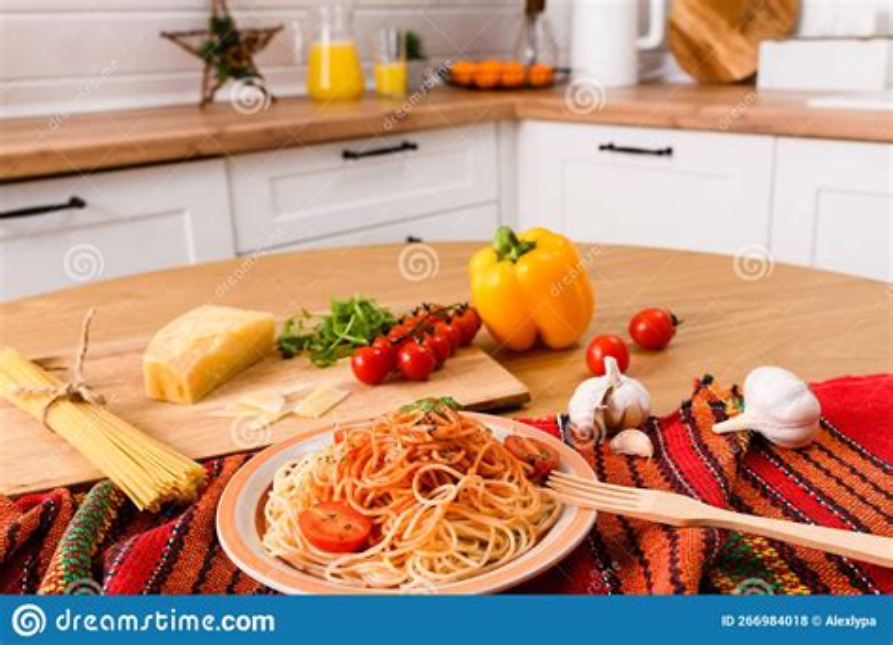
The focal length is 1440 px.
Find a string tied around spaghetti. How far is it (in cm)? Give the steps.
Location: (76, 380)
Opposite edges: (46, 425), (95, 310)
Size in pixels = √((95 - 46)² + (425 - 310)²) = 125 px
Actual size ≈ 8.8 cm
Depth = focal length × actual size / size in pixels = 1440 × 8.8 / 125 = 101.4 cm
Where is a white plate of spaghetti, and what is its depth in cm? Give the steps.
Location: (402, 506)
Opposite edges: (217, 521), (594, 476)
Size in pixels = √((594 - 217)² + (521 - 476)²) = 380 px
Actual size ≈ 22.6 cm
Depth = focal length × actual size / size in pixels = 1440 × 22.6 / 380 = 85.6 cm
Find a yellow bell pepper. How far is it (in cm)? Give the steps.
Location: (532, 289)
Opposite edges: (481, 249), (583, 332)
Size in pixels = √((583 - 481)² + (332 - 249)²) = 132 px
Actual size ≈ 10.5 cm
Depth = focal length × actual size / size in pixels = 1440 × 10.5 / 132 = 114.5 cm
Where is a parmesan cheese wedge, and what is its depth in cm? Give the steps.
Location: (204, 351)
Opposite edges: (144, 380), (274, 319)
Size in pixels = √((274 - 144)² + (380 - 319)²) = 144 px
Actual size ≈ 10.8 cm
Depth = focal length × actual size / size in pixels = 1440 × 10.8 / 144 = 108.0 cm
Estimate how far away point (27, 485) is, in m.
0.948
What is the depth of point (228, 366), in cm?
109.6
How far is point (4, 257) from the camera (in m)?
1.677
